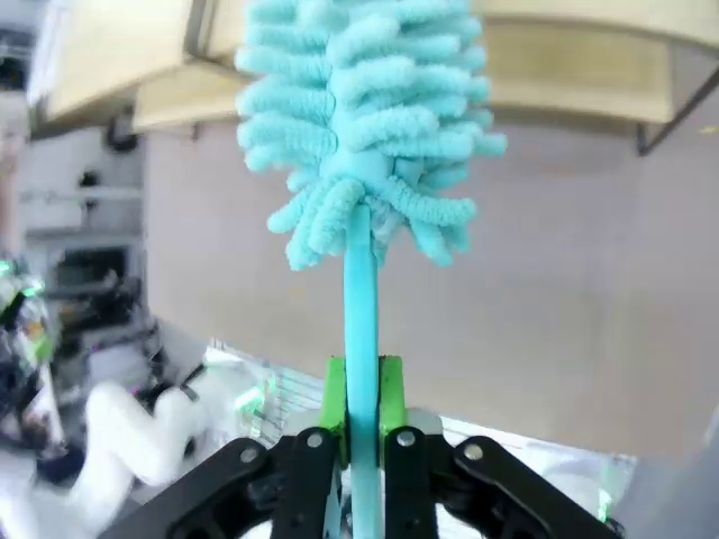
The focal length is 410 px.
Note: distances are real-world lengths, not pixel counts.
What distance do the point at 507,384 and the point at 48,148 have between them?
12.889 feet

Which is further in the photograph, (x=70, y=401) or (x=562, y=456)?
(x=70, y=401)

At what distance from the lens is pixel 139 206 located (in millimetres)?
2253

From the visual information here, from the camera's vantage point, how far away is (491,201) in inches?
21.28

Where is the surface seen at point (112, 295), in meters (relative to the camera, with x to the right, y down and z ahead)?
(-1.471, 0.108, 2.114)

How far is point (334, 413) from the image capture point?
0.12 meters

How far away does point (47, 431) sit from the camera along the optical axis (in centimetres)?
177.3

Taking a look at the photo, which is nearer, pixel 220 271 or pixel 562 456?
pixel 562 456

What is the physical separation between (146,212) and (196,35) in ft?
2.38

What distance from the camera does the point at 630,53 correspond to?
0.973ft

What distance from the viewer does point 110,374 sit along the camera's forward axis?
214.6cm

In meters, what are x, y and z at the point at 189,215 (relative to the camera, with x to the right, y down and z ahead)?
(-0.368, -0.135, 0.818)

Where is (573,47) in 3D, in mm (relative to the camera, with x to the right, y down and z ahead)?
(215, -232, 323)

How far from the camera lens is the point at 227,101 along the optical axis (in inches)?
20.71

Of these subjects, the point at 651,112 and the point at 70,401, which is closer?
the point at 651,112

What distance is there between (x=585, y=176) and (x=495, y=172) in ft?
0.42

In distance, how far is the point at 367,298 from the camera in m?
0.12

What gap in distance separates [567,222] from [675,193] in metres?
0.17

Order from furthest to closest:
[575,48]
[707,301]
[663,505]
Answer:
1. [663,505]
2. [707,301]
3. [575,48]

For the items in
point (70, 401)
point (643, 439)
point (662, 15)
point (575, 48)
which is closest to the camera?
point (662, 15)

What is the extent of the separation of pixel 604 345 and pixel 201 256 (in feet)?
2.50

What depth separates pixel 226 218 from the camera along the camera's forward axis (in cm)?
76.8

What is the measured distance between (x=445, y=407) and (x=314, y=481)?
564 mm
